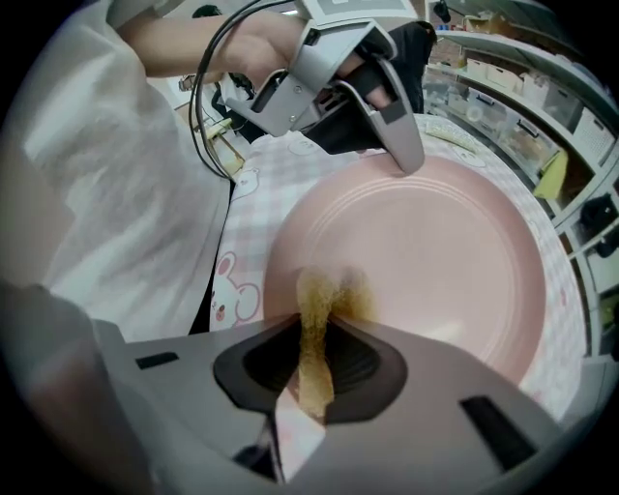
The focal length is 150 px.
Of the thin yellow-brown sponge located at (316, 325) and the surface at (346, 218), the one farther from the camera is the surface at (346, 218).
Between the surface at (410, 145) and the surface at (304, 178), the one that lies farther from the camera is the surface at (304, 178).
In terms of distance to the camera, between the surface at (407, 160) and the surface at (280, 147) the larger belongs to the surface at (280, 147).
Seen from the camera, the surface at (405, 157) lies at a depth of 104 millimetres.
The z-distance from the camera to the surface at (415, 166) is 110 millimetres.
